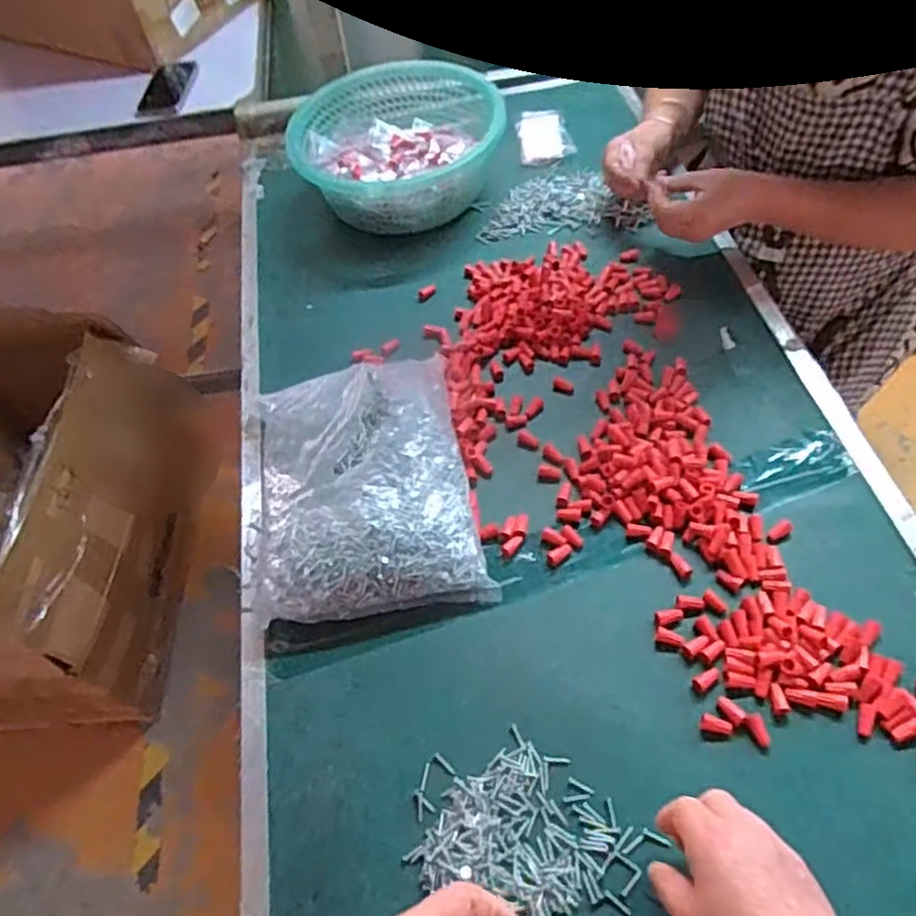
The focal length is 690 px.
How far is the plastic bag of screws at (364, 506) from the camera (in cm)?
65.2
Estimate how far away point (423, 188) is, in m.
0.883
